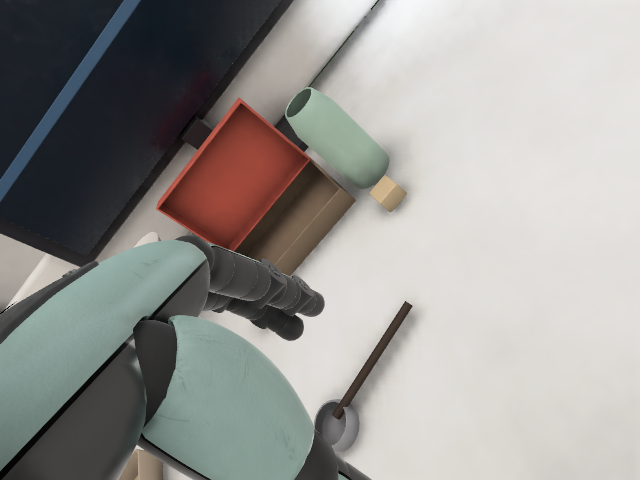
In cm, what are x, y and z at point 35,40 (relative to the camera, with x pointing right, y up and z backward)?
(-36.3, 25.5, -54.1)

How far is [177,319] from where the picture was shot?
7.9cm

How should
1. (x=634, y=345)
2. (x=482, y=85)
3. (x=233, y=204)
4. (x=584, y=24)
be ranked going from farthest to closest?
1. (x=233, y=204)
2. (x=482, y=85)
3. (x=584, y=24)
4. (x=634, y=345)

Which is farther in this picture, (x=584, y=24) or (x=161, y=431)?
(x=584, y=24)

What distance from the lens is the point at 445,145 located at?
18.15 inches

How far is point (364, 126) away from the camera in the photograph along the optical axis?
59.0cm

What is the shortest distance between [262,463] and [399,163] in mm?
456

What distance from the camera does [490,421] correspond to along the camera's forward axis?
29.9 cm

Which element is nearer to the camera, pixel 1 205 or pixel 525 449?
pixel 525 449

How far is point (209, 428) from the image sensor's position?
7.2 cm

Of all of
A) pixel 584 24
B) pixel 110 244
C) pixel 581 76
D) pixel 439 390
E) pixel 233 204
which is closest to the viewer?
pixel 439 390

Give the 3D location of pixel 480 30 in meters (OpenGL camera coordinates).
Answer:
(0.194, 0.254, -0.513)

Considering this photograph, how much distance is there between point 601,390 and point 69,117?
678mm

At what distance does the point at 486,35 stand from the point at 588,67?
15.4cm

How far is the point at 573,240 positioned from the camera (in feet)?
1.04

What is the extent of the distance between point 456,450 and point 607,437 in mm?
97

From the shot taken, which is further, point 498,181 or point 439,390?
point 498,181

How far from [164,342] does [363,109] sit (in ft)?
1.92

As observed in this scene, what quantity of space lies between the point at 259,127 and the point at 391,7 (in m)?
0.34

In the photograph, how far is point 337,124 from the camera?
1.499 feet

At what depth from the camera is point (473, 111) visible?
0.46 meters

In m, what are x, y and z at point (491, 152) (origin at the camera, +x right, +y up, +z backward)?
(0.167, 0.085, -0.412)

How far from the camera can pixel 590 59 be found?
0.38 m
